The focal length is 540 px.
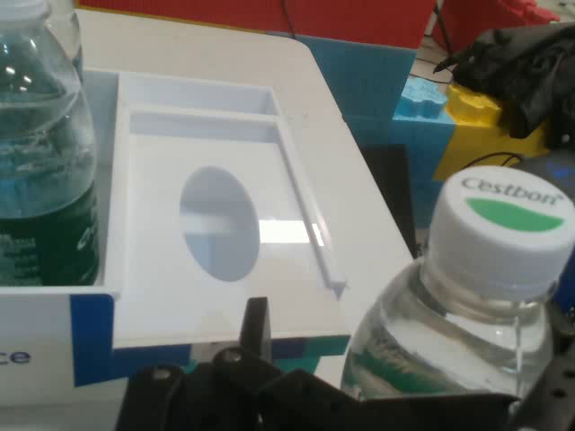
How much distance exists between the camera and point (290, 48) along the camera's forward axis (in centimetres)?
66.6

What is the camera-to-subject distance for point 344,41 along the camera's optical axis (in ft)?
3.278

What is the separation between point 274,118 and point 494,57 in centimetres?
99.7

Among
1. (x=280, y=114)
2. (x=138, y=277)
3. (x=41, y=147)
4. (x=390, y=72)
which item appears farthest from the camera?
(x=390, y=72)

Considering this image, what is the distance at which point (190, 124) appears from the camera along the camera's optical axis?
0.344 meters

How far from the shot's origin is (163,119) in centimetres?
33.8

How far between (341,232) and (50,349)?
0.231 meters

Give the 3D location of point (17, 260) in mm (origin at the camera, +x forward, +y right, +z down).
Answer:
(229, -113, 19)

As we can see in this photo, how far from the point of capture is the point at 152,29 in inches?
24.49

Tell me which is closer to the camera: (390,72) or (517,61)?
(390,72)

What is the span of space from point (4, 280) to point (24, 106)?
0.079m

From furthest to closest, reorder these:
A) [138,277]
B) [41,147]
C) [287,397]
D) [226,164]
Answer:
[226,164]
[138,277]
[41,147]
[287,397]

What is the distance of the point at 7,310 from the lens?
215 mm

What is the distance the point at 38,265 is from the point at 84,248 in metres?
0.024

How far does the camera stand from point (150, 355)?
0.215m

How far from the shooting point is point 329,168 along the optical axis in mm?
479

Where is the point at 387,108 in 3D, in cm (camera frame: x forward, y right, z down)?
(111.4, 20.2, -21.8)

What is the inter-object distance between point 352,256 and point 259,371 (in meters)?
0.275

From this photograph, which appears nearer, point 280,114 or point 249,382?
point 249,382

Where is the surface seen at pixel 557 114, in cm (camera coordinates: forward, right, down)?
(121.3, 59.3, -22.2)

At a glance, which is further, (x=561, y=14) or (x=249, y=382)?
(x=561, y=14)

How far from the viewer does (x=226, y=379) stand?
0.399 ft

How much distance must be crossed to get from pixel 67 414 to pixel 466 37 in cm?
244.5
